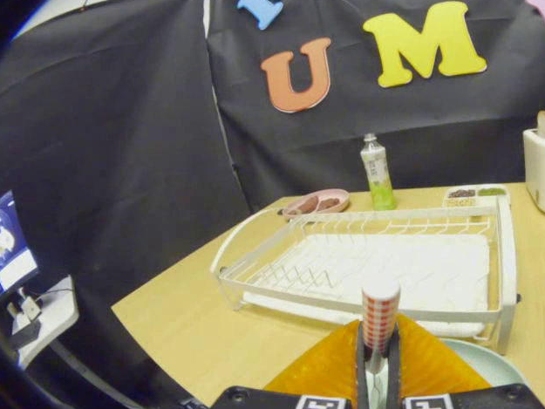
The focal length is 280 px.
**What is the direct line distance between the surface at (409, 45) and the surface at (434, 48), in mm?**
78 millimeters.

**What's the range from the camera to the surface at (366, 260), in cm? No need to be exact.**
46 centimeters.

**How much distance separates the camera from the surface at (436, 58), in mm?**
599 millimeters.

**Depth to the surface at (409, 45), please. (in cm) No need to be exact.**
63 centimeters.

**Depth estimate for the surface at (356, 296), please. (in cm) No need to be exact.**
36 centimeters.

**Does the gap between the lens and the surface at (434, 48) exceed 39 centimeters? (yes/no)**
Yes.

